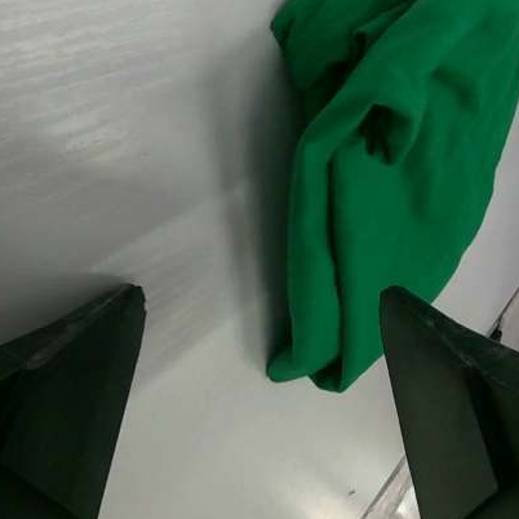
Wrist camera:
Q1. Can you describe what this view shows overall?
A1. A piece of green fabric lies folded and rumpled on a pale, smooth surface. Two dark gripper fingers reach in from the lower left and lower right. Soft shadows fall across the surface, and some of its edge is visible at the lower right.

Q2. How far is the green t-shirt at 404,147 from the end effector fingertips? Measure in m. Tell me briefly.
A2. Around 0.061 meters, I'd say.

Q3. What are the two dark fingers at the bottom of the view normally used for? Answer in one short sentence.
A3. They are used for grasping and holding objects.

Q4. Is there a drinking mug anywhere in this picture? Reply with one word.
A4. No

